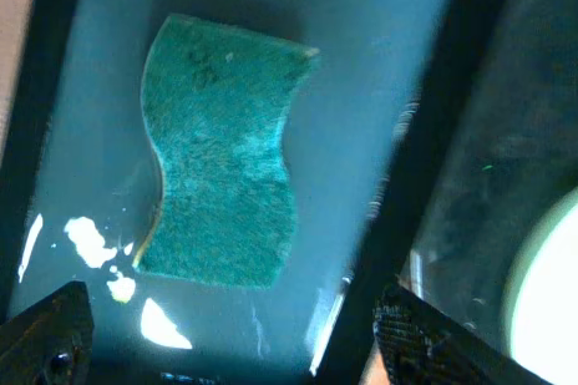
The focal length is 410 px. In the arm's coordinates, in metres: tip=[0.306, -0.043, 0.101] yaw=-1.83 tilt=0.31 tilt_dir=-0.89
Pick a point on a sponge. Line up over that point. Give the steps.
Sponge: pixel (222, 148)
Where the gripper would land: (194, 194)
Gap right in the picture: about 0.012 m
Gap up in the picture: about 0.021 m
Picture right, in the arm's axes = (cos(yaw), sin(yaw)) = (cos(-1.83), sin(-1.83)) = (-0.256, -0.967)
Picture up, in the arm's axes = (-sin(yaw), cos(yaw)) = (0.967, -0.256)
Move = gap right * picture right + gap up * picture up = 0.012 * (-0.256, -0.967) + 0.021 * (0.967, -0.256) = (0.017, -0.017) m
Target = tip + move = (0.306, -0.043) + (0.017, -0.017) = (0.323, -0.060) m
Distance to move = sqrt(0.017^2 + (-0.017)^2) = 0.024 m
Lined up before the move (within 0.02 m)? 0.024 >= 0.02, so no
